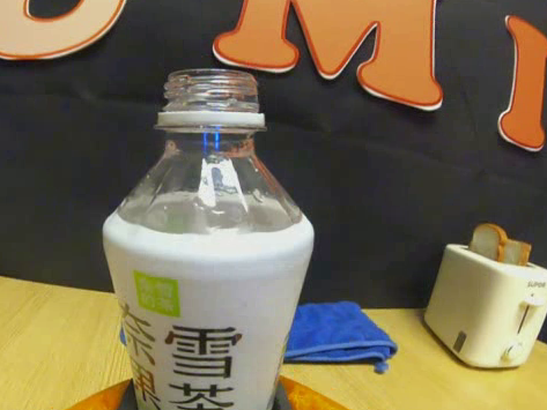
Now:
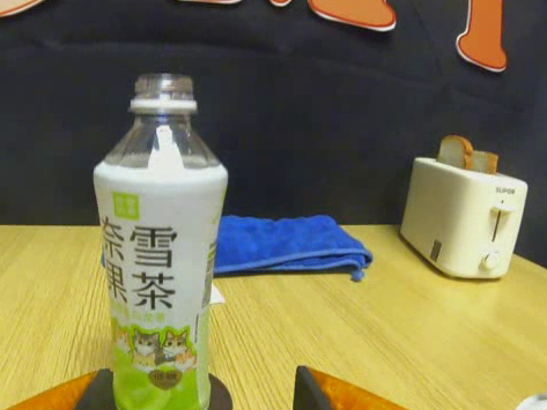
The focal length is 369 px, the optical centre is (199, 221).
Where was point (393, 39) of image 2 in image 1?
[438, 119]
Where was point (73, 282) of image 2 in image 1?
[89, 358]
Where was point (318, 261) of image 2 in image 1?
[343, 353]
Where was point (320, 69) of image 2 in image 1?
[363, 149]
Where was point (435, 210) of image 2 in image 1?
[463, 300]
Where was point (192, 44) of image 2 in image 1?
hidden
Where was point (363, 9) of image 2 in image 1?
[411, 86]
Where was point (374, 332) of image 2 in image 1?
out of view
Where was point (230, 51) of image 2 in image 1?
[275, 124]
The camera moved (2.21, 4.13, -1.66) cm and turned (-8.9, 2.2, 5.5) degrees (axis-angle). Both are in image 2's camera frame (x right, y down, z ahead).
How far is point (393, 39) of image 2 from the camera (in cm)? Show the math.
Match in image 1: (438, 119)
Lens distortion: too large to triangulate
Depth by eye ≈ 44.9 cm
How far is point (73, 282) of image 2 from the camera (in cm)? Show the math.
Match in image 1: (89, 358)
Lens distortion: too large to triangulate
Depth by eye ≈ 38.7 cm
